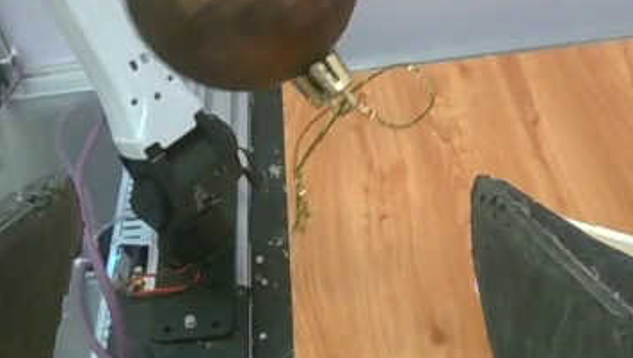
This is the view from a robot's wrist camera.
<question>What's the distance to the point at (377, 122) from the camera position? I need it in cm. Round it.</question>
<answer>~80 cm.</answer>
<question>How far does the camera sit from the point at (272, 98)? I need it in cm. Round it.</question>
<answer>~85 cm.</answer>
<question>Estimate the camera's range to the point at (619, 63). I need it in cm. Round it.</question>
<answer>~83 cm.</answer>
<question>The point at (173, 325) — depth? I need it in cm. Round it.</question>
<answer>~65 cm.</answer>
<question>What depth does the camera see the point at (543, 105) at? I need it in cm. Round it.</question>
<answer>~79 cm.</answer>
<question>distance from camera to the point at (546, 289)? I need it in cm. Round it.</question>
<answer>~10 cm.</answer>
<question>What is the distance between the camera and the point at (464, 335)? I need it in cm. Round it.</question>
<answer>~62 cm.</answer>
